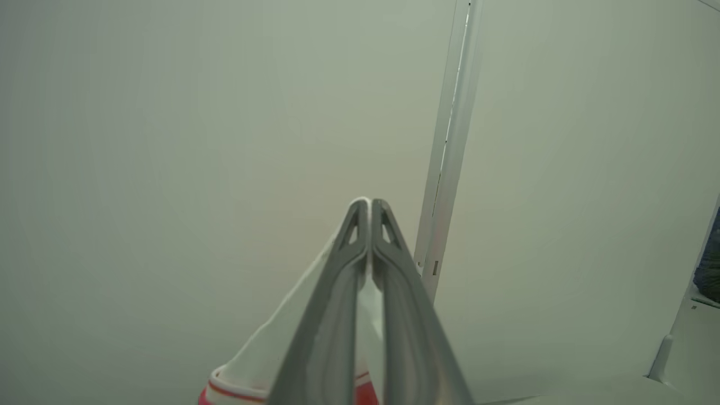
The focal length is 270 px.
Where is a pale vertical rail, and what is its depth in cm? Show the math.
Pixel: (450, 157)
Edges: (432, 145), (464, 151)
Size in the image = √((464 - 432)² + (151 - 145)²) = 33 px
Physical size ≈ 7.1 cm
Depth = focal length × physical size / size in the image = 270 × 7.1 / 33 = 58.1 cm
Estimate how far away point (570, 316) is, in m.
0.763
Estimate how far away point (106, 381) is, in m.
0.473
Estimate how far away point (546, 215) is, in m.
0.663
